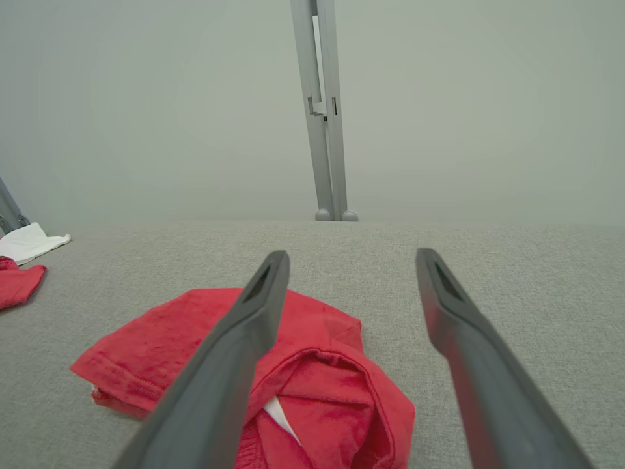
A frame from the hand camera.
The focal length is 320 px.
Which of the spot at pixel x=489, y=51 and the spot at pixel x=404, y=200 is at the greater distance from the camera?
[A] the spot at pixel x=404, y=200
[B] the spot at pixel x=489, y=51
A
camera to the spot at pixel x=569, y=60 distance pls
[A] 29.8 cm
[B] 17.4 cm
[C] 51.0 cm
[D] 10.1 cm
C
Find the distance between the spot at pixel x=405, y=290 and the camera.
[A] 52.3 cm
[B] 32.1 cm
B
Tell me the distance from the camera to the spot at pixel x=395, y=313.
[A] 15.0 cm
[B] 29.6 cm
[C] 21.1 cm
B
